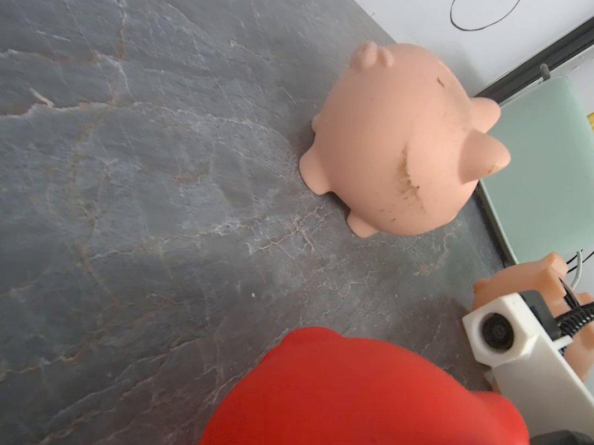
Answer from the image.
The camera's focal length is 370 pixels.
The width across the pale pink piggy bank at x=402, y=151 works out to 0.105m.
